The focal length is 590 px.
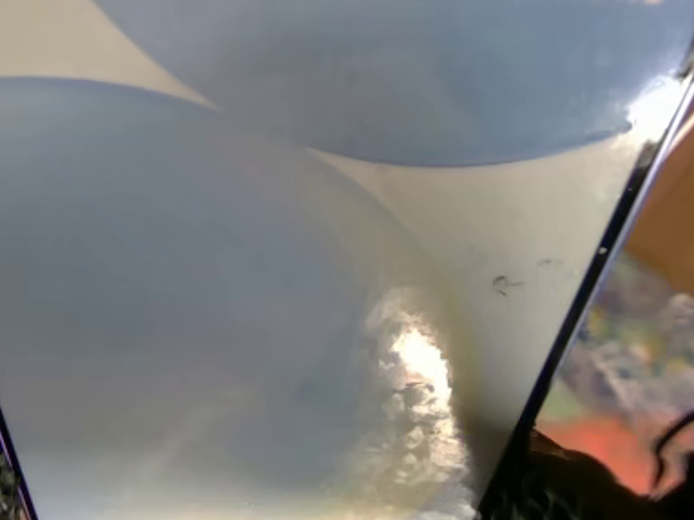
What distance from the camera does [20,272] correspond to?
65 mm

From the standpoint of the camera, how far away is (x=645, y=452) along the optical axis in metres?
1.031

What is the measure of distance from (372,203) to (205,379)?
3.3 cm

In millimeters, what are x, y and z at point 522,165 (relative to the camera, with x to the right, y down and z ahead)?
(18, -10, 64)

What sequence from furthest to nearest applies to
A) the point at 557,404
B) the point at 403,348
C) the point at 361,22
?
the point at 557,404 > the point at 403,348 > the point at 361,22

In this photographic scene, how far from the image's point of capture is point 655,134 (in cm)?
6.3

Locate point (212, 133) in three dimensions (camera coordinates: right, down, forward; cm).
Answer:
(-1.4, -1.3, 5.9)

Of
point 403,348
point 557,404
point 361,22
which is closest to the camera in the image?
point 361,22

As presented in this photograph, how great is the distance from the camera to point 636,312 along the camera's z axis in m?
0.963

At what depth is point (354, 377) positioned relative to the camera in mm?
78

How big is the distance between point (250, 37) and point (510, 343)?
4.9cm

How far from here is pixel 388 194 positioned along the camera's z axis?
0.211 feet

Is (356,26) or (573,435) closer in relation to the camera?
(356,26)

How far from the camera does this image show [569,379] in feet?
3.507

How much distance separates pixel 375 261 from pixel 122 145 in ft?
0.101

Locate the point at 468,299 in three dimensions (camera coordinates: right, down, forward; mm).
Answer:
(14, 5, 73)

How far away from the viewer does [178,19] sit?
0.052m

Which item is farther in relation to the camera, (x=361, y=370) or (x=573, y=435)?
(x=573, y=435)

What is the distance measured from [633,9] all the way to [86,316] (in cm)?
6.6

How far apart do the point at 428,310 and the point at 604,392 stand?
1.068 m

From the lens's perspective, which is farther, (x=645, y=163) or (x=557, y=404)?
(x=557, y=404)

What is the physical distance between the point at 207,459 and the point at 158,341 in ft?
0.074

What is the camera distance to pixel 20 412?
7.7cm
